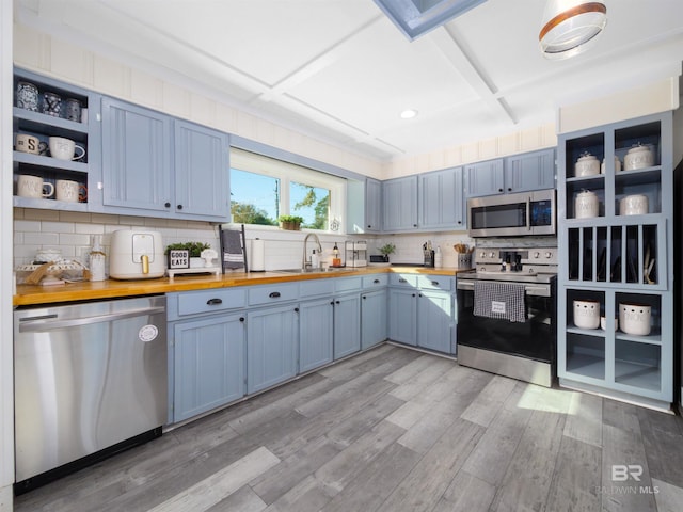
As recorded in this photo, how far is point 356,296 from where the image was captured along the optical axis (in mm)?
3121

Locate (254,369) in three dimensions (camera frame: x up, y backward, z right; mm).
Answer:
(-852, -2219, -652)

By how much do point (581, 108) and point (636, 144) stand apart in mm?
536

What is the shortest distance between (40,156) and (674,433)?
414 cm

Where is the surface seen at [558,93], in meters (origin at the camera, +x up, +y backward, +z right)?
(1.40, -2.54, 1.87)

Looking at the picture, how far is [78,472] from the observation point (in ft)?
4.93

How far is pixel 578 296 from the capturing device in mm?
2645

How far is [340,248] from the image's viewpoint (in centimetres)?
396

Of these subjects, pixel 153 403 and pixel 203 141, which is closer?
pixel 153 403

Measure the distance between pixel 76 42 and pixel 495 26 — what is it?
261 cm

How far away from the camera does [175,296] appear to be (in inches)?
71.2

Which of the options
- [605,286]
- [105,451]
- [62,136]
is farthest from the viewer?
[605,286]

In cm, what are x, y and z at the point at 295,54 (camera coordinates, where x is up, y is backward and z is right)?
(140, -206, -32)

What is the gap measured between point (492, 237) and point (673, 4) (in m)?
2.05

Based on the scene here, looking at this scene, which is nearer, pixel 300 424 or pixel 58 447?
pixel 58 447

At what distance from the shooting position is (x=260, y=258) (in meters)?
2.82

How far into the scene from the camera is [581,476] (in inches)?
57.8

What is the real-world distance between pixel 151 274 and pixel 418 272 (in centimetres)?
248

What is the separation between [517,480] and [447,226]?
259cm

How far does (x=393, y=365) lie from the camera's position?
2.92 m

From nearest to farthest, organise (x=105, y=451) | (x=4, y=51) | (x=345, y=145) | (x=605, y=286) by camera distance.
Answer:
(x=4, y=51) → (x=105, y=451) → (x=605, y=286) → (x=345, y=145)

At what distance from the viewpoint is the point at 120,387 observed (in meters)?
1.61
